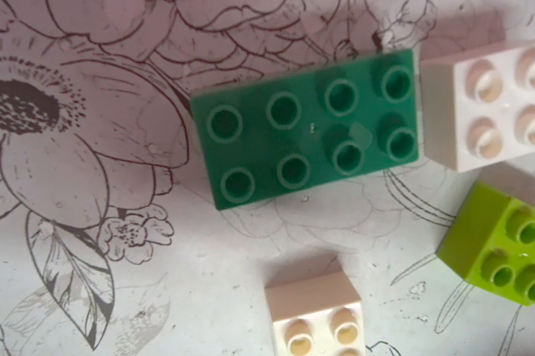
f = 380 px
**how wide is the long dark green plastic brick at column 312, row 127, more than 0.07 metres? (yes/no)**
No.

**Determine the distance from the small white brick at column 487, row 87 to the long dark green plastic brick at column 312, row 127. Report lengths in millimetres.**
Straight line: 53 millimetres.

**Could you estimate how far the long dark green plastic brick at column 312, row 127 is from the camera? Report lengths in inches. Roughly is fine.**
Somewhere near 4 inches.

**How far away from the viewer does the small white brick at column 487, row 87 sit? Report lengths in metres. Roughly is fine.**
Estimated at 0.11 metres.

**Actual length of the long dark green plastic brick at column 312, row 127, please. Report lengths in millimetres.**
Around 62 millimetres, longest side.

